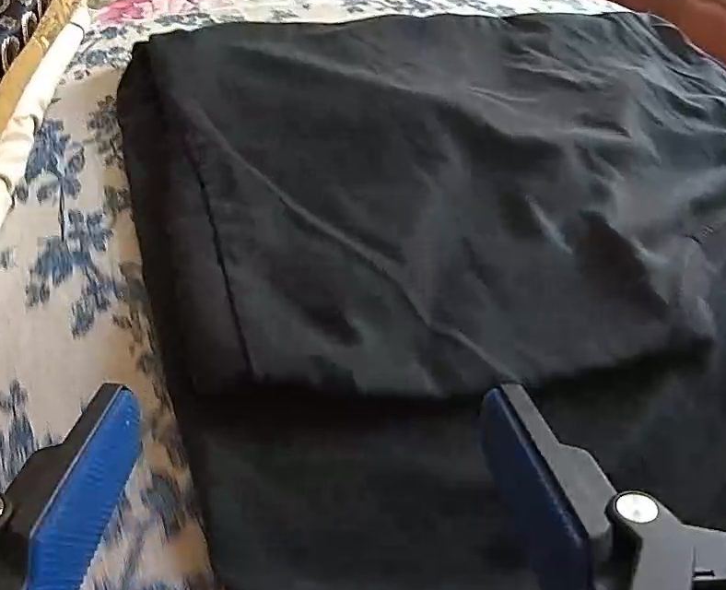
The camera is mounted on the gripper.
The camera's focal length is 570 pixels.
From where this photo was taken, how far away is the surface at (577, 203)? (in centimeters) It's about 23.9 centimeters away.
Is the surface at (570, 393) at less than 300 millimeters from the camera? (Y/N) Y
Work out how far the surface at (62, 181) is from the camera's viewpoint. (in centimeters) It's 21.6 centimeters away.
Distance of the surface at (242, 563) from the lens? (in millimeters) Depth: 137 millimeters.
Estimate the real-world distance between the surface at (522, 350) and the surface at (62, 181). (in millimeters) Roughly 196 millimeters.
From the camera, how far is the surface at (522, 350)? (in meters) Roughly 0.187 meters from the viewpoint.
